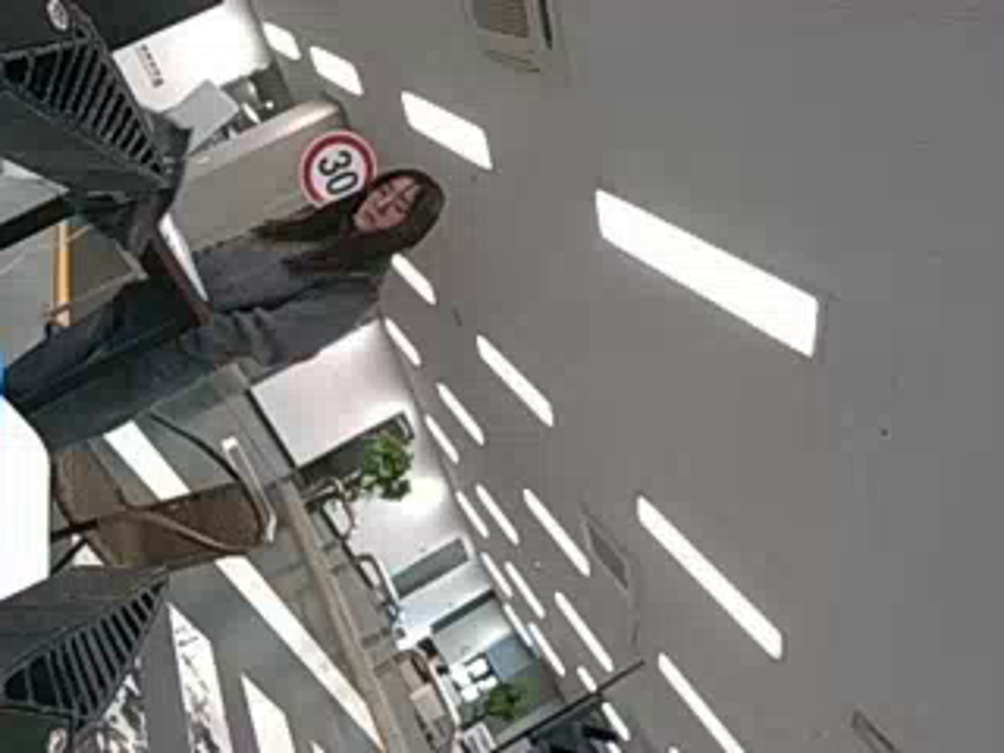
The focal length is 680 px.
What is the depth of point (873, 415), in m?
2.364
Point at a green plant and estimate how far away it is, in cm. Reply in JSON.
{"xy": [384, 465], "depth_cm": 723.3}
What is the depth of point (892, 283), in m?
2.059
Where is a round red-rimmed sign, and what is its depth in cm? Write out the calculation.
Position in the image: (337, 164)
Endpoints: (303, 178), (372, 148)
Size in pixels = √((372 − 303)² + (178 − 148)²) = 75 px
Physical size ≈ 43.5 cm
Distance = focal length × physical size / size in pixels = 680 × 43.5 / 75 = 394.4 cm
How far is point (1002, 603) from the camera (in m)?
2.231
